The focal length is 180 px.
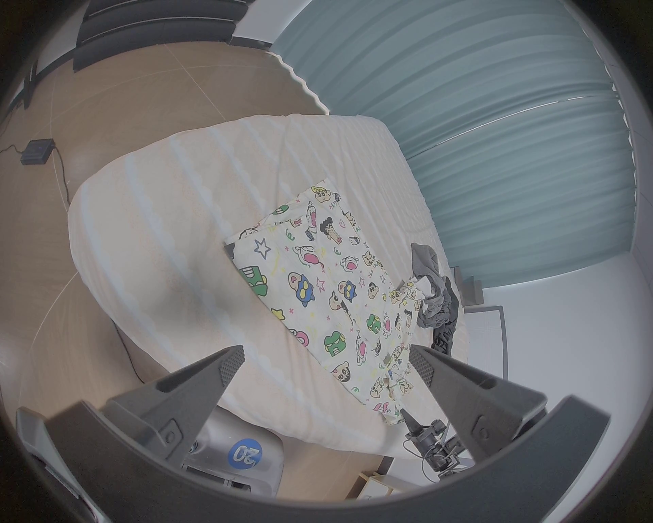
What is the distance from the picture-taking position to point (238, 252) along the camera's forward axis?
0.681 feet

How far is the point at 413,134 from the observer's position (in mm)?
1108

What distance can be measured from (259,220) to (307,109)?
147.4 cm

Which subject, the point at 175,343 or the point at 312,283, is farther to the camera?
the point at 312,283

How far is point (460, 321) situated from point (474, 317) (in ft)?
1.86

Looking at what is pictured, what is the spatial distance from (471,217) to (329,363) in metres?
1.73

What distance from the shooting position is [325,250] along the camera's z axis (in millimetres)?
347

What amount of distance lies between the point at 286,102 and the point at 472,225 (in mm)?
1858

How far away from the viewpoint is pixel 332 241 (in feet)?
1.20

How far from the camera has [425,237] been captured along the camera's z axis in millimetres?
925

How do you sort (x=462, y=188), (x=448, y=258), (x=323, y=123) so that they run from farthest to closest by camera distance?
(x=448, y=258) > (x=462, y=188) > (x=323, y=123)

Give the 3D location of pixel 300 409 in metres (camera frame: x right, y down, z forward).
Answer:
(-0.042, 0.246, 0.240)

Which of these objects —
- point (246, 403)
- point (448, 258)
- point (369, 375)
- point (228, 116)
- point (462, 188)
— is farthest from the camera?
point (448, 258)

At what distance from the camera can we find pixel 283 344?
24.3 centimetres

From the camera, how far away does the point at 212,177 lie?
0.22 m

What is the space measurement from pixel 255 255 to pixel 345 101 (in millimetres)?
1658

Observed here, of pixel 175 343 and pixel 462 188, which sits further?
pixel 462 188

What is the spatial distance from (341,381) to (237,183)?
392 millimetres

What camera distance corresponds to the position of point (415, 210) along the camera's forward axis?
902 mm

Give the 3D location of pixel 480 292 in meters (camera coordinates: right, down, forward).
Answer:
(1.749, 0.349, 1.581)

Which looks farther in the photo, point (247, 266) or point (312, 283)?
point (312, 283)

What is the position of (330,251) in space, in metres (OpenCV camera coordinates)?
(0.009, -0.021, 0.355)

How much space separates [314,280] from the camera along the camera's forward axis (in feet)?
0.98
